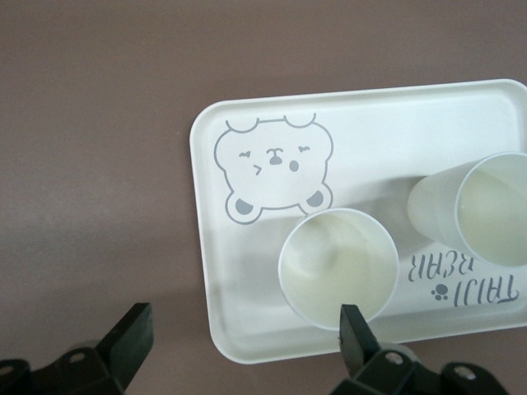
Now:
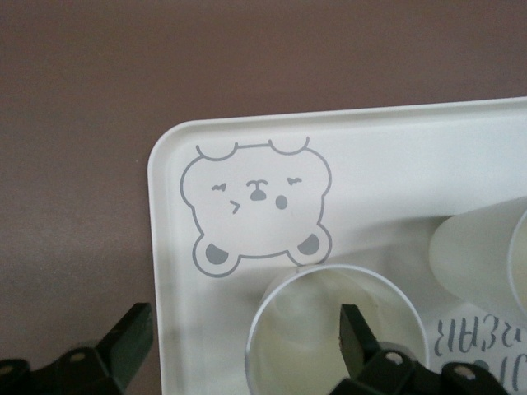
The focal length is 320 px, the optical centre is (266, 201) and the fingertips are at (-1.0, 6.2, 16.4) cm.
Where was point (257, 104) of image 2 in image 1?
[274, 86]
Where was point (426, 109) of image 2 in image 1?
[410, 90]
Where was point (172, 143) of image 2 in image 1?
[207, 119]
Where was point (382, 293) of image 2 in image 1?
[371, 233]
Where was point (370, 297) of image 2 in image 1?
[361, 234]
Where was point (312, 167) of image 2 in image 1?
[318, 137]
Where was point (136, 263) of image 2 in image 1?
[181, 214]
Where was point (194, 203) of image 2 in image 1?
[225, 167]
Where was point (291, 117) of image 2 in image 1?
[302, 97]
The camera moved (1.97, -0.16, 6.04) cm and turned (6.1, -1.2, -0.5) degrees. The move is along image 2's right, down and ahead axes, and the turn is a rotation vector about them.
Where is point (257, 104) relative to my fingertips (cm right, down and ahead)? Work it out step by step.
In image 1: (274, 86)
Lens distortion: small
With the camera's turn undone = (274, 86) rotated by (-6.1, 1.2, 0.5) degrees = (281, 123)
Parallax in x = 281 - 257 = 24 px
Pixels from centre = 281 - 266 = 15 px
Depth = (focal length * move right - pixels from centre * move ahead) / parallax = (320 * 1.97 - 15 * 6.04) / 24 = (630.4 - 90.6) / 24 = 539.8 / 24 = 22.5 cm
Right of the camera = (x - centre x) * depth / focal length = (257 - 266) * 22.5 / 320 = -0.6 cm
Down from the camera = (y - centre y) * depth / focal length = (104 - 201) * 22.5 / 320 = -6.8 cm
From the fingertips = (right, down, depth) - fingertips = (-0.6, -6.8, 22.5) - (-1.0, 6.2, 16.4) = (0.4, -13.0, 6.1) cm
Would the fingertips close on that exact spot? no
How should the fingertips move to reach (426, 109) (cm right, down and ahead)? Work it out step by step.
In image 1: (410, 90)
Lens distortion: small
With the camera's turn undone = (410, 90) rotated by (-6.1, 1.2, 0.5) degrees = (414, 127)
Parallax in y = 127 - 109 = 18 px
Pixels from centre = 127 - 201 = -74 px
Depth = (focal length * move down - pixels from centre * move ahead) / parallax = (320 * (-0.16) - (-74) * 6.04) / 18 = (-51.2 - (-446.96)) / 18 = 395.76 / 18 = 22.0 cm
Right of the camera = (x - centre x) * depth / focal length = (426 - 266) * 22.0 / 320 = 11.0 cm
Down from the camera = (y - centre y) * depth / focal length = (109 - 201) * 22.0 / 320 = -6.3 cm
From the fingertips = (right, down, depth) - fingertips = (11.0, -6.3, 22.0) - (-1.0, 6.2, 16.4) = (12.0, -12.5, 5.6) cm
Would the fingertips close on that exact spot? no
